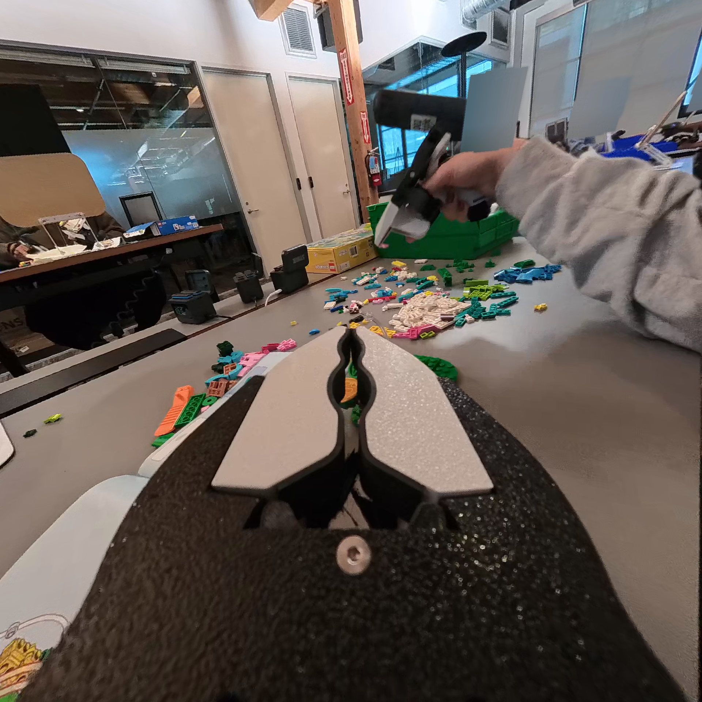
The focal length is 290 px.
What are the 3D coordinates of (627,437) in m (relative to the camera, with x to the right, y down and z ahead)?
(0.174, 0.055, 0.185)

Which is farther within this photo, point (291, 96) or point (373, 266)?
point (291, 96)

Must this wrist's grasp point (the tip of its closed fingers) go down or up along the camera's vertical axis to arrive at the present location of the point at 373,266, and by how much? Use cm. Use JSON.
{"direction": "up", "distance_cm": 19.8}

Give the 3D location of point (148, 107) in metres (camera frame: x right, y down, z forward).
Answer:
(-2.112, -2.548, 3.079)

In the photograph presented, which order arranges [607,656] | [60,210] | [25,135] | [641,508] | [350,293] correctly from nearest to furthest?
[607,656] < [641,508] < [350,293] < [25,135] < [60,210]

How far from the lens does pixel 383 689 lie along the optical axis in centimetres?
3.7

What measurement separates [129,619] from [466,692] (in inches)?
1.84

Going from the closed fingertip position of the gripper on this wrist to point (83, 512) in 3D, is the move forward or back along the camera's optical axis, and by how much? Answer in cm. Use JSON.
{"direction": "forward", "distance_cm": 4.6}

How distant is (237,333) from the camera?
48.6 centimetres

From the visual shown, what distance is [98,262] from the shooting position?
4.578 ft

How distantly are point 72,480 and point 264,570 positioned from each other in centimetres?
30.2

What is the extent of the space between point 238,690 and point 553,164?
0.402 meters

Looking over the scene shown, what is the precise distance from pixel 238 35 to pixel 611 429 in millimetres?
5154

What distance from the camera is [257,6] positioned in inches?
135.02

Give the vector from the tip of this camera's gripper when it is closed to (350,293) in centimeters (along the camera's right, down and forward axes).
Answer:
(-0.1, -10.0, 41.5)

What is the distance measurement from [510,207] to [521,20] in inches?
290.08

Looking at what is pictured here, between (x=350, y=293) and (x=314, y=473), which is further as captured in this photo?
(x=350, y=293)

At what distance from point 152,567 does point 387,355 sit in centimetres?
8.1

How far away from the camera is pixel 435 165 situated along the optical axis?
13.67 inches

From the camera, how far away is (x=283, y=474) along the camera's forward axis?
0.066 metres

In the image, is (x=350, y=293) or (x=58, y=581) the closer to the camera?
(x=58, y=581)

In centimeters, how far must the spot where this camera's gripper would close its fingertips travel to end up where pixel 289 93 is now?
525.8

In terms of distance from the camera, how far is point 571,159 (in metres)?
0.289

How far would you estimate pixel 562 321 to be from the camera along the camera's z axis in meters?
0.325

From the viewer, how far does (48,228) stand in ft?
4.139

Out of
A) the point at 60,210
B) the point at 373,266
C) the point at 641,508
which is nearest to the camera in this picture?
the point at 641,508

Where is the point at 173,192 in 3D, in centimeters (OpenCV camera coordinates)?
(-204.4, -182.9, 339.1)
